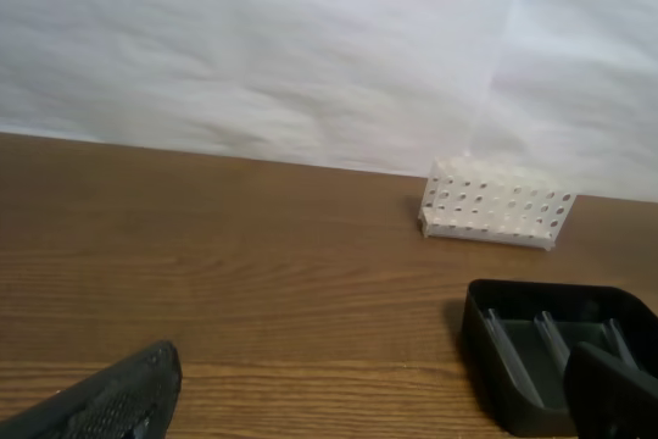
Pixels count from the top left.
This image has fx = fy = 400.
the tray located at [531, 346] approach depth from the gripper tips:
205 mm
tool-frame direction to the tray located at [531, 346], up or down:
down
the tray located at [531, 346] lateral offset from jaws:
142 mm to the right
